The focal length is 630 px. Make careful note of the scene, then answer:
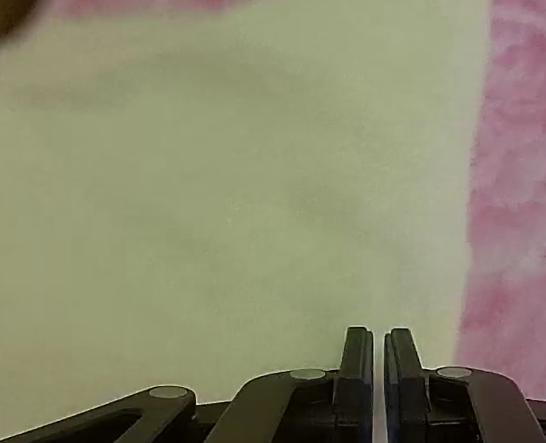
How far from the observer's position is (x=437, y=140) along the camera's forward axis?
0.197 metres

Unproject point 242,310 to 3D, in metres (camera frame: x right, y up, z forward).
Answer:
(-0.008, -0.023, 0.165)

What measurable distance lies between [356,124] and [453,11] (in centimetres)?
5.7

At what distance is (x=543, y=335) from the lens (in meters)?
0.187

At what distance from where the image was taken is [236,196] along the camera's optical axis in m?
0.180

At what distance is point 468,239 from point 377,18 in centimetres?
8.2

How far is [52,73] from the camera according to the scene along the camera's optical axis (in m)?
0.229

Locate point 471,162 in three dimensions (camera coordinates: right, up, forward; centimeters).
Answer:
(6.9, 2.0, 20.9)

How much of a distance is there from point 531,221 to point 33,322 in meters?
0.163

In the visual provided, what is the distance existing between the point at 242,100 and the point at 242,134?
0.042 ft

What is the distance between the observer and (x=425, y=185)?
0.635 ft

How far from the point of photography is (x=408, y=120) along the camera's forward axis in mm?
197

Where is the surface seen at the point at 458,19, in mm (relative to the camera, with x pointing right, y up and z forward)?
(64, 71, 204)

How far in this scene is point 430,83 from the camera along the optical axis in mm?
200

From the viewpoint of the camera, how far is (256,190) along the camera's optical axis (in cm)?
18.2

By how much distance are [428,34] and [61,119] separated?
135mm

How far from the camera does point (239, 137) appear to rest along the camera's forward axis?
201 millimetres

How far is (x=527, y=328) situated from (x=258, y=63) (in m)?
0.125
